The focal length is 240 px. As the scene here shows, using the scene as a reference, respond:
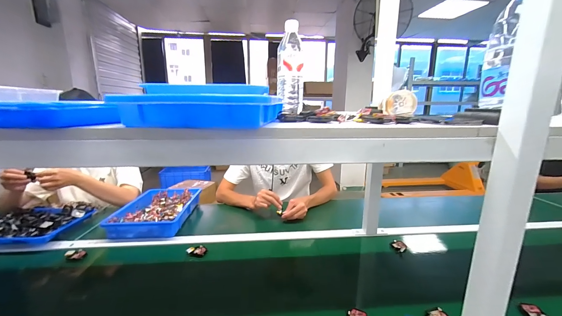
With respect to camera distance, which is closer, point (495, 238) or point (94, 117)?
point (94, 117)

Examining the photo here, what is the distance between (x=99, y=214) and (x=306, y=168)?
0.91 m

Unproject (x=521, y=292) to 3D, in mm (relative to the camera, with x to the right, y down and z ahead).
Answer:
(1130, 633, 1145)

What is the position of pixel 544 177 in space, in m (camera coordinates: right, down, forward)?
(1.357, 0.101, 1.256)

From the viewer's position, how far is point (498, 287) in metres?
0.40

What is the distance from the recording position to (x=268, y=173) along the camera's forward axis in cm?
115.2

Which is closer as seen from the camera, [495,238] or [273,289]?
[495,238]

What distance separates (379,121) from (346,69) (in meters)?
2.36

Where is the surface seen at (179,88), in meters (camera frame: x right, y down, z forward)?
(-0.145, -0.099, 0.349)

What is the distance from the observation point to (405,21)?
2.11 metres

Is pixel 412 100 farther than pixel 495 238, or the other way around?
pixel 412 100

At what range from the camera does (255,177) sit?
1.17 m

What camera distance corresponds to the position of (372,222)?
82.5 centimetres

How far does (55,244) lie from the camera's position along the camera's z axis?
0.76 m

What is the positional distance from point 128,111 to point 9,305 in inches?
71.51

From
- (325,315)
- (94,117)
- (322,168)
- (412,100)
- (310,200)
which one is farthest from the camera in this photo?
(322,168)

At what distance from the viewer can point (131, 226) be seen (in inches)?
31.45

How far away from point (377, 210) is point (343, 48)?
7.189 feet

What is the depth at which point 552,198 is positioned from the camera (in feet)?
4.29

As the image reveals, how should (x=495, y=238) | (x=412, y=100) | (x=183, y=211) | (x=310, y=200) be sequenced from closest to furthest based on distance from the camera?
(x=495, y=238)
(x=412, y=100)
(x=183, y=211)
(x=310, y=200)

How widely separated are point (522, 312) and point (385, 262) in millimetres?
344

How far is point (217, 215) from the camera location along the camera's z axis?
1143 millimetres

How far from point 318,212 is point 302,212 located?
0.13 metres
